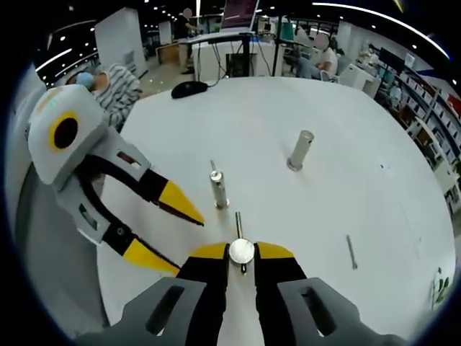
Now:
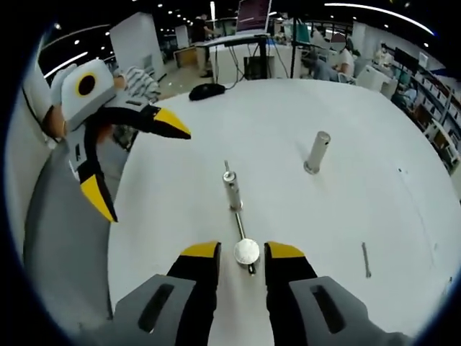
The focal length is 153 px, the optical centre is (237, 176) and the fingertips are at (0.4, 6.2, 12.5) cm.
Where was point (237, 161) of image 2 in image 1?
[221, 159]
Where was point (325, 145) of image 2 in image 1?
[308, 143]
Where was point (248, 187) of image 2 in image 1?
[234, 185]
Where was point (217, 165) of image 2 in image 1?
[203, 163]
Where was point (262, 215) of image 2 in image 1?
[248, 212]
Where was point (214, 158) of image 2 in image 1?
[198, 155]
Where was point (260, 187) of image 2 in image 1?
[245, 184]
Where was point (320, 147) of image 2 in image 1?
[303, 146]
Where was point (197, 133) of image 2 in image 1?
[181, 132]
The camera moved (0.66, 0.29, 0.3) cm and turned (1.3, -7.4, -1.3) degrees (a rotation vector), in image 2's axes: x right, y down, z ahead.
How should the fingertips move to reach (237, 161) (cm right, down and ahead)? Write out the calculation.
Same point in image 1: (221, 159)
Lens distortion: small
Without the rotation = (221, 159) rotated by (-1.3, 7.4, 1.3) degrees = (241, 162)
Shift in x = 241 − 237 = 4 px, too small to triangulate
Depth by eye ≈ 23.7 cm
Right of the camera ≈ -0.1 cm
Down from the camera ≈ -2.2 cm
From the fingertips = (right, down, depth) − fingertips = (-0.1, -2.2, 23.7) − (0.4, 6.2, 12.5) = (-0.5, -8.4, 11.2) cm
Would the fingertips close on that exact spot? no
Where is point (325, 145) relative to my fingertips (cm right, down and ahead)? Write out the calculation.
Same point in image 1: (308, 143)
Lens distortion: too large to triangulate
Depth by eye ≈ 16.8 cm
Right of the camera ≈ 11.0 cm
Down from the camera ≈ -3.9 cm
From the fingertips = (right, down, depth) − fingertips = (11.0, -3.9, 16.8) − (0.4, 6.2, 12.5) = (10.6, -10.1, 4.3) cm
Would the fingertips close on that exact spot? no
